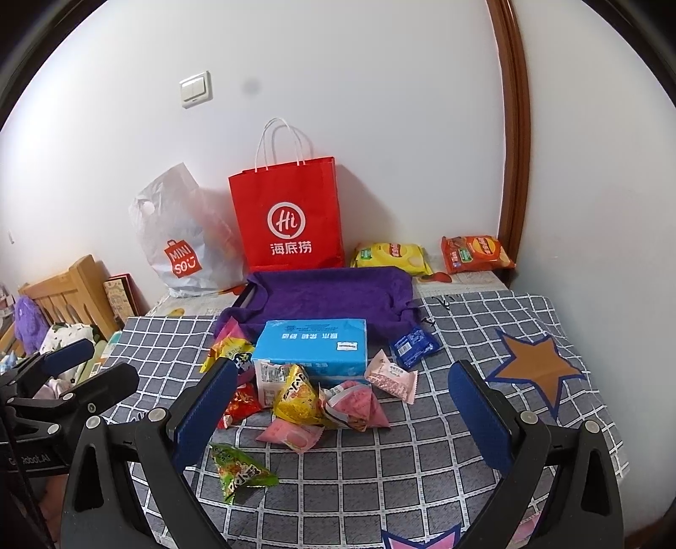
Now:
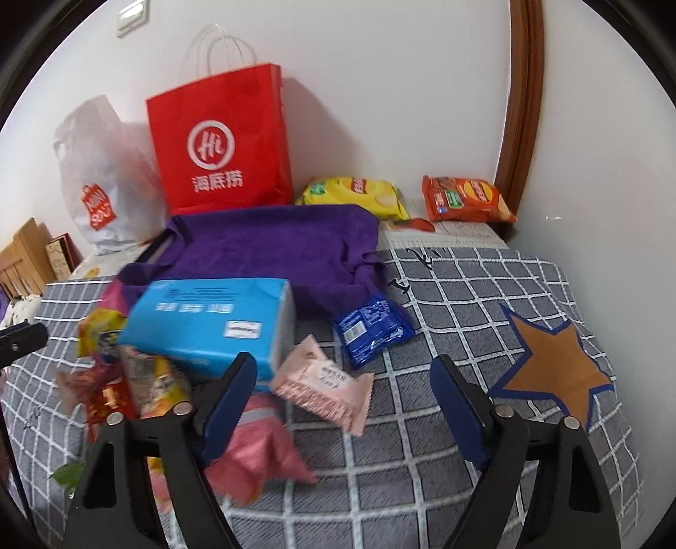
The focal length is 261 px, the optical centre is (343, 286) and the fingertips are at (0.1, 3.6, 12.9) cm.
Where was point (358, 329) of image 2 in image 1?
[406, 347]
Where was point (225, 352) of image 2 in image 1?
[339, 358]
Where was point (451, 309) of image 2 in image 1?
[462, 334]
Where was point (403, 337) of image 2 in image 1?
[433, 350]
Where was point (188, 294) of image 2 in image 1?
[301, 328]
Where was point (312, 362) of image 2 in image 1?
[384, 364]
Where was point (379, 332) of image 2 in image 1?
[419, 347]
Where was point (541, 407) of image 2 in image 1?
[521, 387]
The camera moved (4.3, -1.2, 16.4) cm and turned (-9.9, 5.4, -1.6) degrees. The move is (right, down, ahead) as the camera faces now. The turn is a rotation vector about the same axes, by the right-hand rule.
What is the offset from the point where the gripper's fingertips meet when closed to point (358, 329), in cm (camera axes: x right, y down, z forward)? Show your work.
In image 1: (406, 347)
Lens distortion: too large to triangulate
Depth ≈ 22.8 cm
Right of the camera = (x − centre x) × depth / focal length = (358 − 343) × 22.8 / 261 = 1.3 cm
Down from the camera = (y − centre y) × depth / focal length = (329 − 286) × 22.8 / 261 = 3.8 cm
From the fingertips = (right, down, depth) − fingertips = (1.3, 3.8, 22.8) − (0.1, 3.6, 12.9) = (1.2, 0.2, 9.9) cm
Between the fingers? no
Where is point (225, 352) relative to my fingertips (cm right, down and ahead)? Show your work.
In image 1: (339, 358)
Lens distortion: too large to triangulate
Depth ≈ 16.2 cm
Right of the camera ≈ -8.1 cm
Down from the camera ≈ 4.5 cm
From the fingertips = (right, down, depth) − fingertips = (-8.1, 4.5, 16.2) − (0.1, 3.6, 12.9) = (-8.2, 0.9, 3.3) cm
Between the fingers? no
